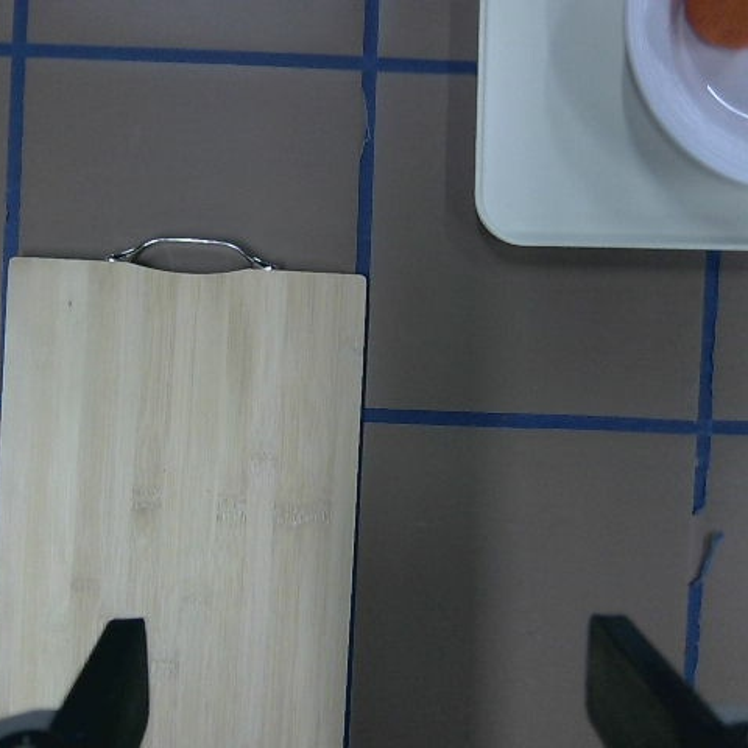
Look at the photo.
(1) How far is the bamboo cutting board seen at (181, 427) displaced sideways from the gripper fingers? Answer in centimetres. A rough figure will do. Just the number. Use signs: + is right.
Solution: -10
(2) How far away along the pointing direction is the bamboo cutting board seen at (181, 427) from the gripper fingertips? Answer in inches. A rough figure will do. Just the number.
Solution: 13
